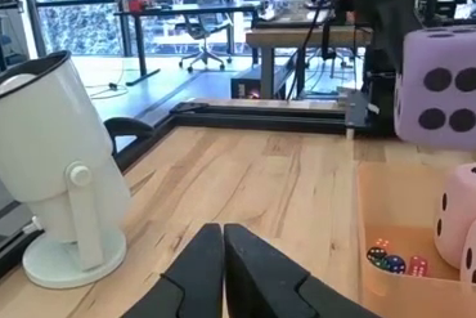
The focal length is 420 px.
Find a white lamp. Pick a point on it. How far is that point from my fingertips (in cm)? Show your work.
Where the fingertips would meet: at (226, 238), depth ≈ 11.0 cm
White lamp: at (28, 116), depth ≈ 32.1 cm
Forward = object depth - fingertip depth = 32.1 - 11.0 = 21.1 cm
Right of the fingertips ≈ -13.3 cm
Down from the fingertips ≈ -5.7 cm
Total distance = sqrt(forward^2 + right^2 + down^2) = sqrt(21.1^2 + (-13.3)^2 + (-5.7)^2) = 25.6 cm
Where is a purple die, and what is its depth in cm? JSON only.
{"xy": [470, 79], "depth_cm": 28.3}
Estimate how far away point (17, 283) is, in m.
0.397
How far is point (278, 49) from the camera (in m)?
2.067
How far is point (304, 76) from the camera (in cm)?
288.0
